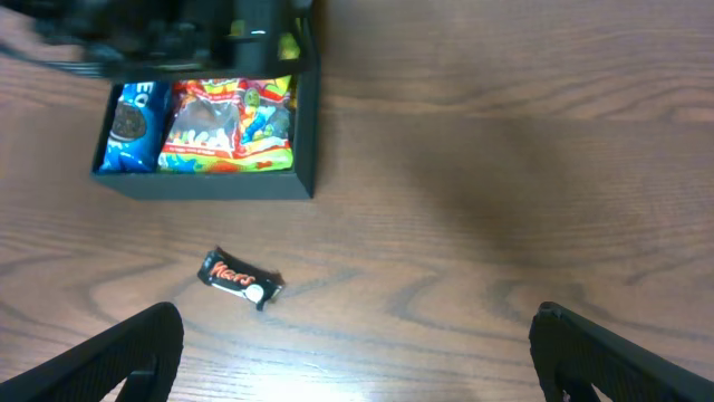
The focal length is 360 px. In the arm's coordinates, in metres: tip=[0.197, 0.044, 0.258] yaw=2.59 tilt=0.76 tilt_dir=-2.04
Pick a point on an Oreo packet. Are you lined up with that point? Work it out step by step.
Oreo packet: pixel (142, 106)
Going straight down, the gripper lands at: (375, 327)
Offset right in the image ≈ -0.219 m
Offset up in the image ≈ 0.196 m
Image right, in the arm's axes = (cos(yaw), sin(yaw)) = (cos(2.59), sin(2.59)) = (-0.852, 0.524)
Image up, in the arm's axes = (-sin(yaw), cos(yaw)) = (-0.524, -0.852)
Move = offset right × image right + offset up × image up = -0.219 × (-0.852, 0.524) + 0.196 × (-0.524, -0.852) = (0.084, -0.282) m
Target = tip + move = (0.197, 0.044) + (0.084, -0.282) = (0.281, -0.238) m
Distance to move = √(0.084² + (-0.282)²) = 0.294 m
Lined up (within 0.02 m)? 0.294 ≥ 0.02, so no
